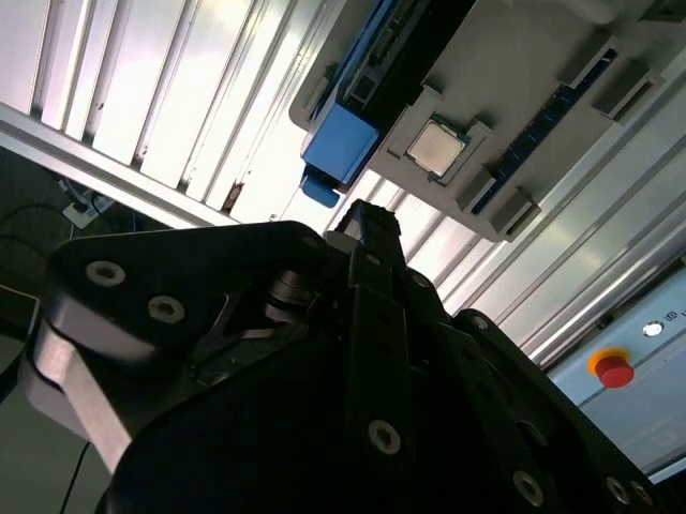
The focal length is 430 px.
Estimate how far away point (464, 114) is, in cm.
30.8
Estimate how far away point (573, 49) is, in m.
0.282
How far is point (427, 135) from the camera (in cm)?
31.0
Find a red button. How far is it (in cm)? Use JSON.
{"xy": [613, 369], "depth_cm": 38.1}
